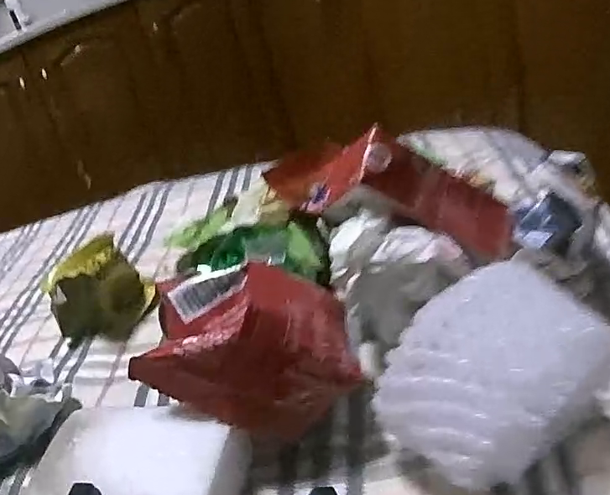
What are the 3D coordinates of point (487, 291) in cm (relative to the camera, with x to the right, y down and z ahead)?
(5.9, 1.2, 15.9)

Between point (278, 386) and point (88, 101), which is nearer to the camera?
point (278, 386)

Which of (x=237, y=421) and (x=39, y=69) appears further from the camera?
(x=39, y=69)

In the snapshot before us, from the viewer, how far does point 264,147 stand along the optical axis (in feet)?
5.55

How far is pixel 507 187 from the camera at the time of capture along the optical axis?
330 millimetres

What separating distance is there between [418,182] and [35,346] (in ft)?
0.82

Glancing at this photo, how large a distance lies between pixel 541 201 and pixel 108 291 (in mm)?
234

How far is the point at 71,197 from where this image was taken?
4.696ft

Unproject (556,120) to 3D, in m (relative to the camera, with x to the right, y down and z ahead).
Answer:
(0.437, -0.235, 0.800)

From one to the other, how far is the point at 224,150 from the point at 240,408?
1528mm

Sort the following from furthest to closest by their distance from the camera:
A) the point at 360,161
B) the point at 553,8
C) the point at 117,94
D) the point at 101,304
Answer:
the point at 117,94
the point at 553,8
the point at 101,304
the point at 360,161

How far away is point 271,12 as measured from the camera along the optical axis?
145.2 centimetres

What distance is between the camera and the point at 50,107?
52.15 inches

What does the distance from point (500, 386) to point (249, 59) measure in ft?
5.20

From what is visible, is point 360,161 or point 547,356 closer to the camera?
point 547,356

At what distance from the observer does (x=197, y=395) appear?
167 millimetres

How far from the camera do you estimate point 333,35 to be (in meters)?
1.26

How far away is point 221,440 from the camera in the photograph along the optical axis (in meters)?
0.16

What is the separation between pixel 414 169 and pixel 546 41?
2.312 feet

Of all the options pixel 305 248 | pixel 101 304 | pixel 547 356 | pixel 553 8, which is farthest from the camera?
pixel 553 8

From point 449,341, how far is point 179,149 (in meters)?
1.50

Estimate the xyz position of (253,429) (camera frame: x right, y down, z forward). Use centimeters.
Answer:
(-1.6, 6.1, 16.6)

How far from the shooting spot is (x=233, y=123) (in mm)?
1614
